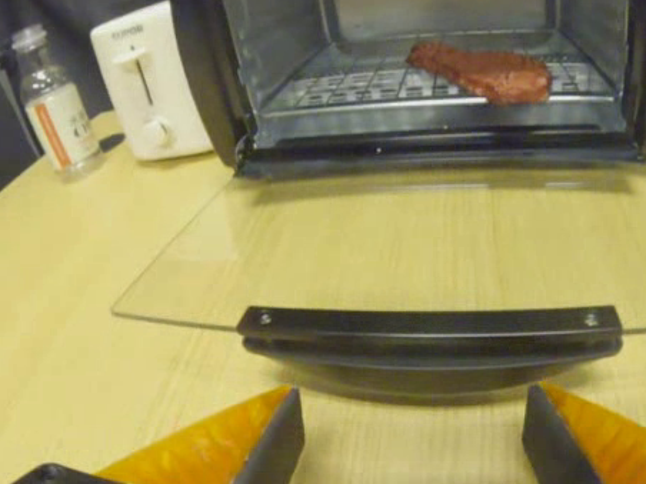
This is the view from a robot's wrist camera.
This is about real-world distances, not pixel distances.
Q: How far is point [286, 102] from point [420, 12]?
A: 212 mm
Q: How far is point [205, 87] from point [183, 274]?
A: 131 mm
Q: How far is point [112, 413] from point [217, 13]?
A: 256 mm
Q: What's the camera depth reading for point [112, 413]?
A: 185 mm
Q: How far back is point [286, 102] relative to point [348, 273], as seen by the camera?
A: 85 mm
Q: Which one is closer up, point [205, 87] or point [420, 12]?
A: point [205, 87]
